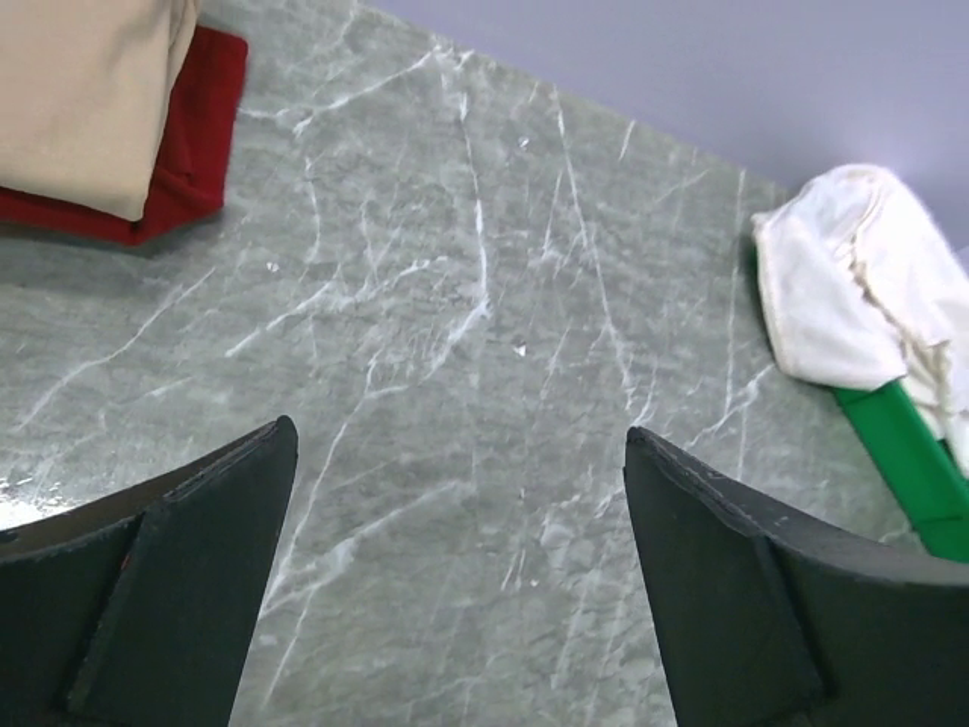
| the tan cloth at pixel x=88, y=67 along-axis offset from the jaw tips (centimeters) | 20 |
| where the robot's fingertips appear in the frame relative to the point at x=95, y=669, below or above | above |
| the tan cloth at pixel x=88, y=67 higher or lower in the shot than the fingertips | higher |
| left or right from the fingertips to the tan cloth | left |
